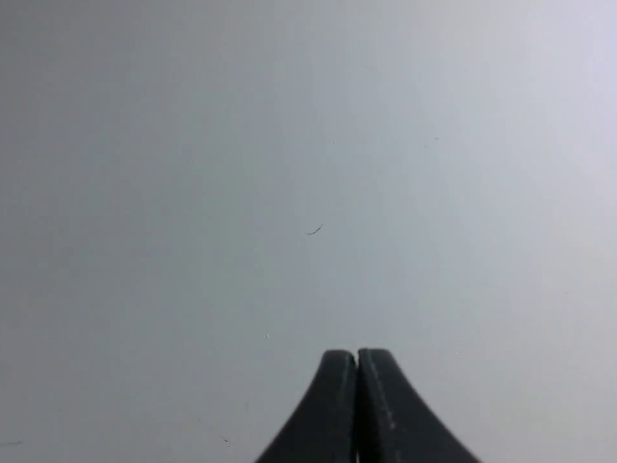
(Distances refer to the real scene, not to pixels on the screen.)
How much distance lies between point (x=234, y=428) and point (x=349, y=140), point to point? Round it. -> 44 cm
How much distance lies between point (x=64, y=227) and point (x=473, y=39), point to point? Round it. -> 63 cm
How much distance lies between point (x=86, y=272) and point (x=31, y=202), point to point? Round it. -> 13 cm
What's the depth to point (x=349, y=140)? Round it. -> 81 cm
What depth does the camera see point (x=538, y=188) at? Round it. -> 76 cm
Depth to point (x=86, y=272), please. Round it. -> 85 cm
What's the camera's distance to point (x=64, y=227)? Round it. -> 85 cm
